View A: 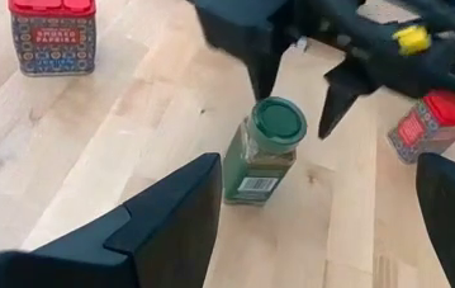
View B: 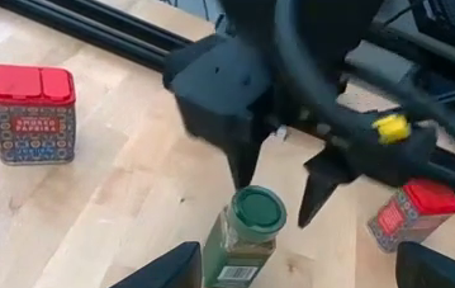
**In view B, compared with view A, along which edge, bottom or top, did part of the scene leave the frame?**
bottom

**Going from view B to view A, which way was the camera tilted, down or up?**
down

